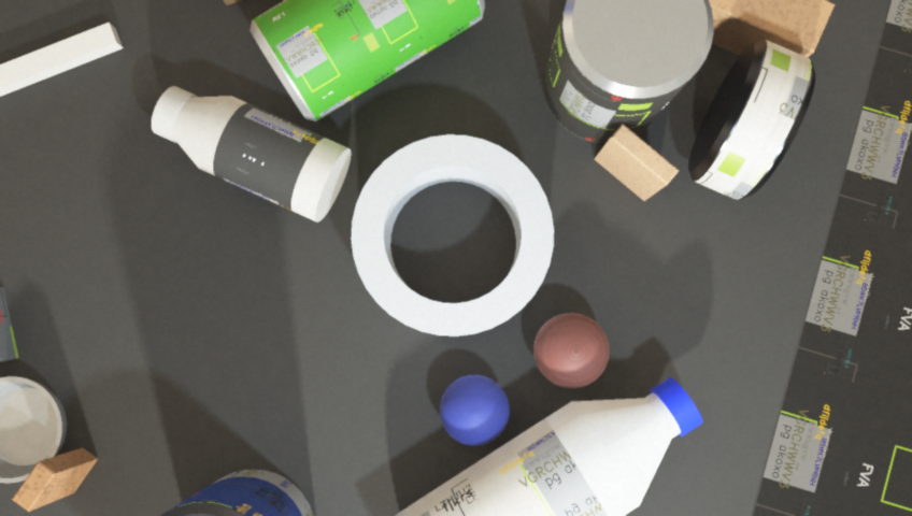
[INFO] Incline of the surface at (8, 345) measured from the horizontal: 90°
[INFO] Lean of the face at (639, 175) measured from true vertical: 0°
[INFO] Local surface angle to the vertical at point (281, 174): 68°
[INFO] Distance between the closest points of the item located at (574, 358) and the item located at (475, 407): 0.9 inches
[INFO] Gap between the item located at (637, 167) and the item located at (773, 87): 0.5 inches
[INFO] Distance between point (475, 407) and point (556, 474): 2.3 inches
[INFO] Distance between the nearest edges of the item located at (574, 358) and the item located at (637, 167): 3.1 inches
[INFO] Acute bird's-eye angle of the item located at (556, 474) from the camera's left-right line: 32°
